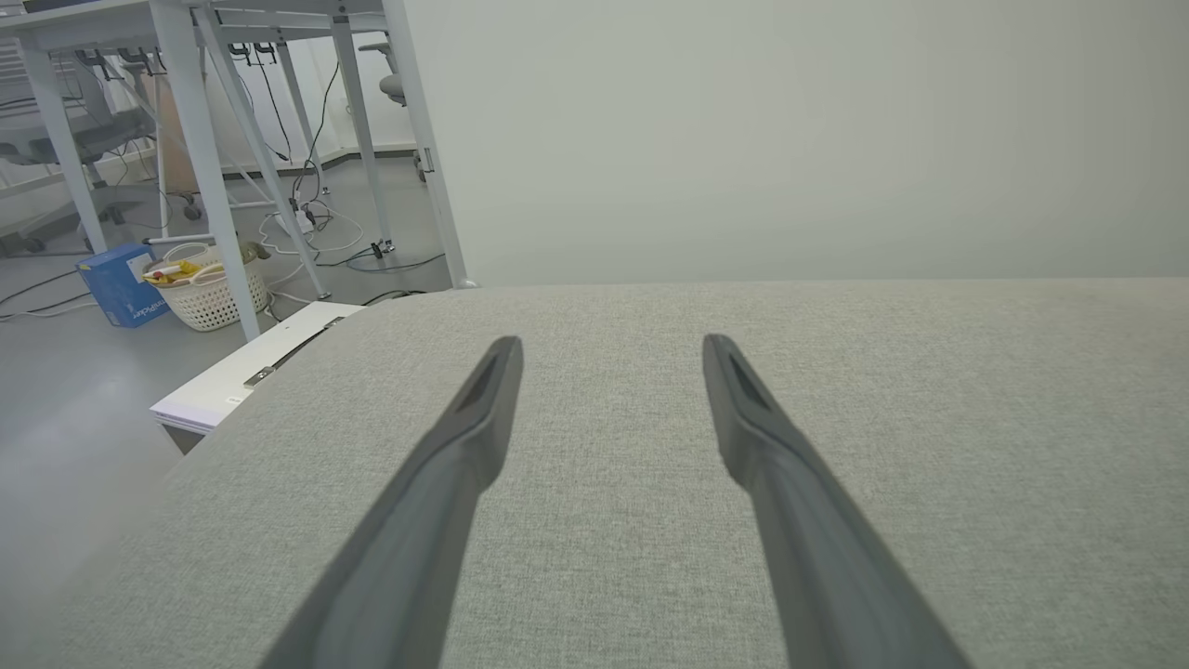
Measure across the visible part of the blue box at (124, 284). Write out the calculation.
True size ≈ 22.8 cm
Edges: (110, 249), (140, 324)
Apparent size = √((140 - 110)² + (324 - 249)²) = 81 px
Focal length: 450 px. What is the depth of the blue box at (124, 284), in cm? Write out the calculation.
Distance from the camera = focal length · true size / apparent size = 450 · 22.8 / 81 = 126.7 cm
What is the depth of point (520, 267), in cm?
73.9
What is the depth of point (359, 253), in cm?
162.5
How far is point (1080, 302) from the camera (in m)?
0.368
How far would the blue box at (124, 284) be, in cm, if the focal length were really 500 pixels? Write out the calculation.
Distance from the camera = focal length · true size / apparent size = 500 · 22.8 / 81 = 140.7 cm
